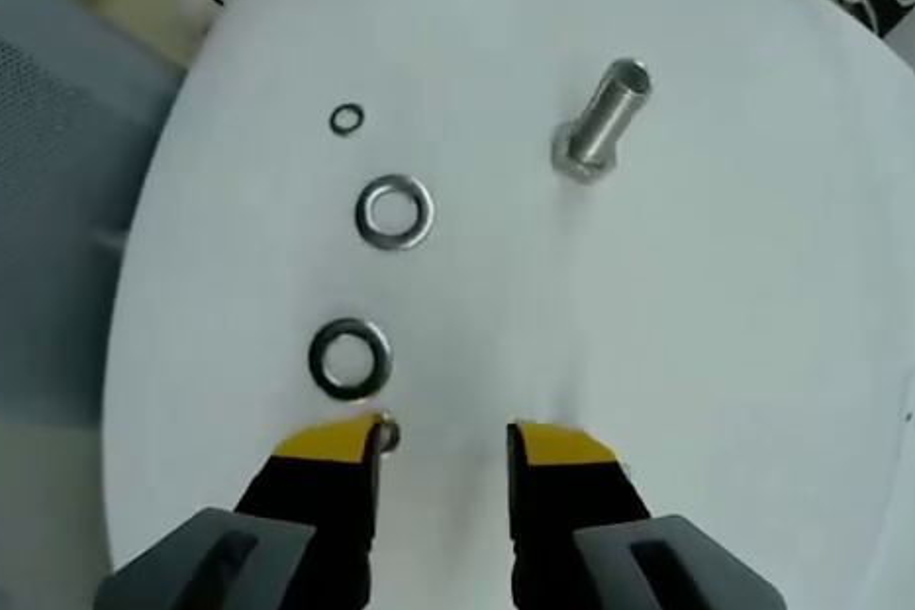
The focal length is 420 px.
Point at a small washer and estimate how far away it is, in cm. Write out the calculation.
Pixel: (357, 328)
Edge pixels: (349, 318), (349, 401)
Span in the image = 401 - 318 = 83 px
Actual span ≈ 3.5 cm
Depth = focal length · actual span / span in the image = 420 · 3.5 / 83 = 17.7 cm
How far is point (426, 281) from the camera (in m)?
0.178
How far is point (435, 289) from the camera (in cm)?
17.7
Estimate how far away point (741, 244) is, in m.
0.180
